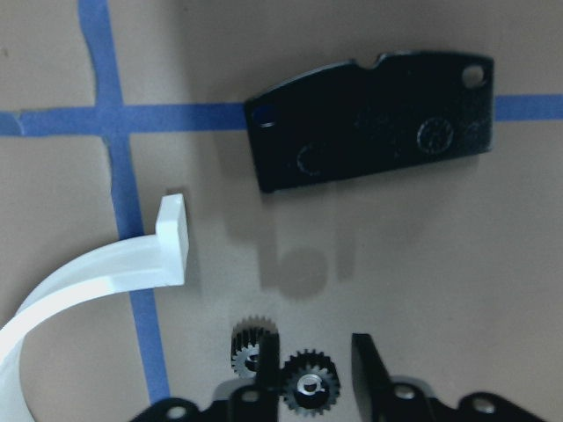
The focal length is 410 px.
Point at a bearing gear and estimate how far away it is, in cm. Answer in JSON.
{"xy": [244, 346], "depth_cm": 17.7}
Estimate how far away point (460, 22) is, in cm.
14.5
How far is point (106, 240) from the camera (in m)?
0.161
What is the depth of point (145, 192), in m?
0.155
